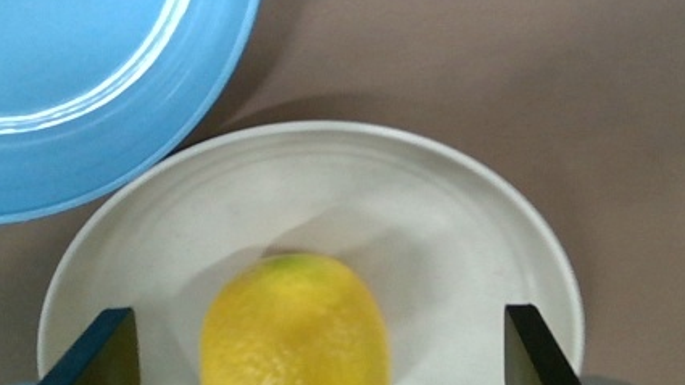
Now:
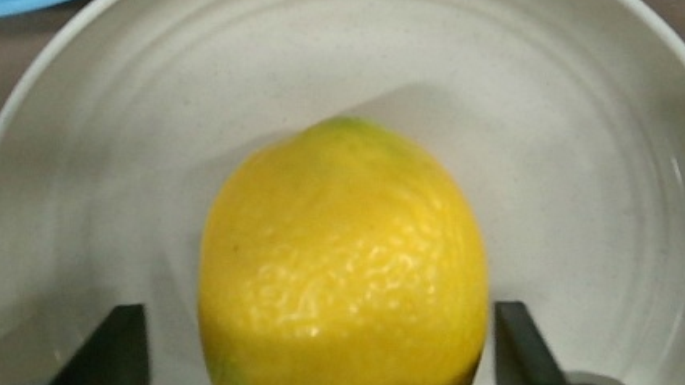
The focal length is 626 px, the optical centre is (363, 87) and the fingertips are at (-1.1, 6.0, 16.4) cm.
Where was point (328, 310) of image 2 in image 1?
out of view
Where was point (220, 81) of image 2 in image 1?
[200, 219]
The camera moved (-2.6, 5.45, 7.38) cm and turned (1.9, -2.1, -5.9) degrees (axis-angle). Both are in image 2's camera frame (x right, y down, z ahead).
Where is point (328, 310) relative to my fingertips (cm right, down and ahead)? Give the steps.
Same point in image 1: out of view, so can't triangulate
Depth ≈ 12.0 cm
Right of the camera = (x − centre x) × depth ÷ focal length = (328 − 363) × 12.0 ÷ 626 = -0.7 cm
Down from the camera = (y − centre y) × depth ÷ focal length = (310 − 87) × 12.0 ÷ 626 = 4.3 cm
Offset = (right, down, depth) − fingertips = (-0.7, 4.3, 12.0) − (-1.1, 6.0, 16.4) = (0.4, -1.7, -4.4) cm
If I closed now, would that point be between the fingertips? no
